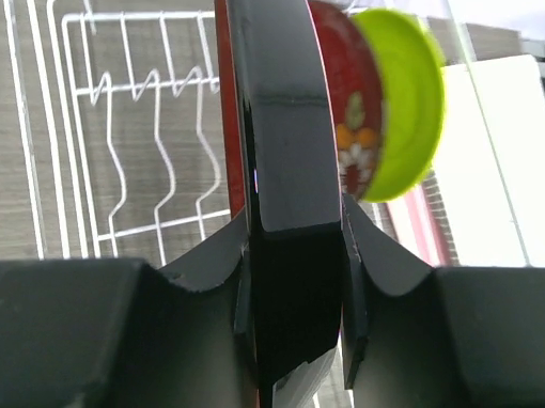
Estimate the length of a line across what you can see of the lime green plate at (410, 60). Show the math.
Physical span ≈ 12.9 cm
Opposite edges: (396, 10), (407, 191)
Span in the image = √((407 − 396)² + (191 − 10)²) = 181 px
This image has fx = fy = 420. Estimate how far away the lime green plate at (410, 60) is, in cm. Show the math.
Depth = focal length × physical span / span in the image = 420 × 12.9 / 181 = 29.9 cm
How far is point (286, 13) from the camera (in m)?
0.103
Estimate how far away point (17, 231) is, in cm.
29.4
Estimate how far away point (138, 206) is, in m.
0.325
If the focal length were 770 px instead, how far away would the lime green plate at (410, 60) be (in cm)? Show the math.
Depth = focal length × physical span / span in the image = 770 × 12.9 / 181 = 54.9 cm
